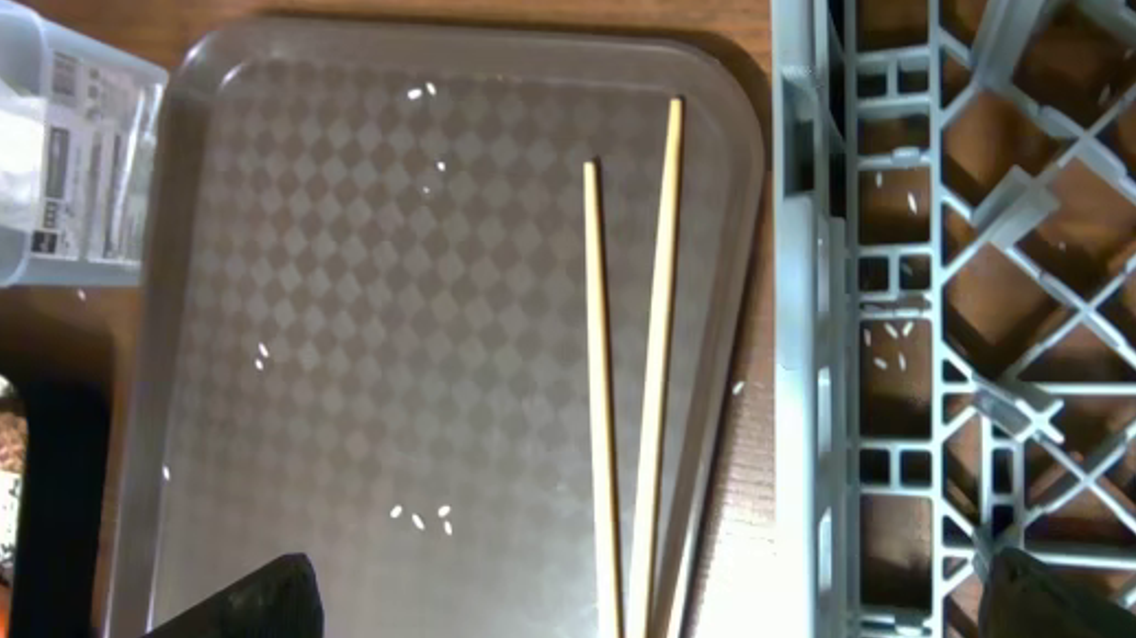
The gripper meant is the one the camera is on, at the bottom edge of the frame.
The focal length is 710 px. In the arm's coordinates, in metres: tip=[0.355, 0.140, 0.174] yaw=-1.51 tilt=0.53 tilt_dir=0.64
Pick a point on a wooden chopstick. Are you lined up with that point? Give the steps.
Wooden chopstick: pixel (665, 257)
Spot straight below the gripper: (761, 496)
Offset right in the image: about -0.054 m
Offset up in the image: about 0.073 m
Image right, in the arm's axes = (cos(yaw), sin(yaw)) = (cos(-1.51), sin(-1.51)) = (0.061, -0.998)
Image up, in the arm's axes = (-sin(yaw), cos(yaw)) = (0.998, 0.061)
Move = offset right * image right + offset up * image up = -0.054 * (0.061, -0.998) + 0.073 * (0.998, 0.061) = (0.070, 0.058) m
Target = tip + move = (0.355, 0.140) + (0.070, 0.058) = (0.425, 0.198) m
Length of the move = sqrt(0.070^2 + 0.058^2) = 0.091 m
Lined up (within 0.02 m)? 0.091 >= 0.02, so no
